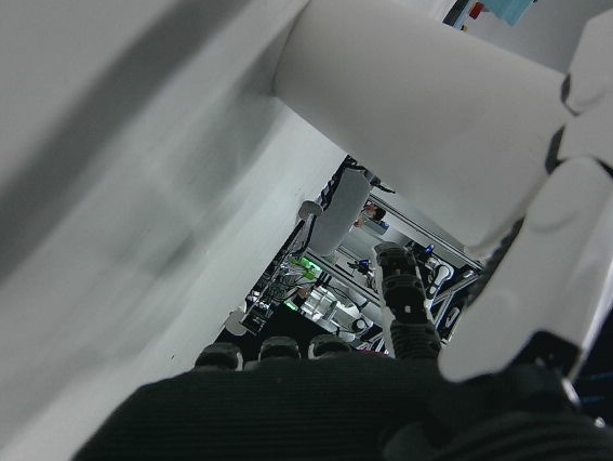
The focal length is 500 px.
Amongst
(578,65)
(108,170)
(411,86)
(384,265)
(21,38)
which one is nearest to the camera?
(21,38)

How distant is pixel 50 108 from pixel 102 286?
0.292 ft

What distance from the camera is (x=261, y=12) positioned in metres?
0.150

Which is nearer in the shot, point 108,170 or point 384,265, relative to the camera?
point 108,170

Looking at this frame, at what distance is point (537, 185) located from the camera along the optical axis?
0.141 meters

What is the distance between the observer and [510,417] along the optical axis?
0.074 m

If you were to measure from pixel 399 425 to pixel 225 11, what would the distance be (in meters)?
0.107

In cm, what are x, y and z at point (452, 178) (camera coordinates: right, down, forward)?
(4.5, -1.6, 15.6)

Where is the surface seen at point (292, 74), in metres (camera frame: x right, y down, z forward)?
(-0.005, -0.056, 0.181)

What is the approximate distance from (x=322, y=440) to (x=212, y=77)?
4.22 inches

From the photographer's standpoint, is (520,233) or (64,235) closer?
(520,233)

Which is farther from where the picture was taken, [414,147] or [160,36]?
[414,147]

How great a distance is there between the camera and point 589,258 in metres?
0.081

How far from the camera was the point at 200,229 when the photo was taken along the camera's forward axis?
0.237 m

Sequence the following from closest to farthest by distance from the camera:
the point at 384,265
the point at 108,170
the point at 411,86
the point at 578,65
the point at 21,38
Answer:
the point at 21,38
the point at 578,65
the point at 108,170
the point at 411,86
the point at 384,265

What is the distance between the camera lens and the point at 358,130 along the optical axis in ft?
0.569

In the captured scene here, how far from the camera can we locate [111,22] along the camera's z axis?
9.4 cm

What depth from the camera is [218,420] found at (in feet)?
0.279

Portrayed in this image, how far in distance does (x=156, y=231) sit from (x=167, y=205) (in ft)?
0.040

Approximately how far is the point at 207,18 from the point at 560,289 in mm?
100

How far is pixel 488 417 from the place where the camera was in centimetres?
7.9

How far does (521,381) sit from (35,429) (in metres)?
0.190

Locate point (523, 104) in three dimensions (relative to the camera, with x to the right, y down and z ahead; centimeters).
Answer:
(6.2, -3.6, 14.4)
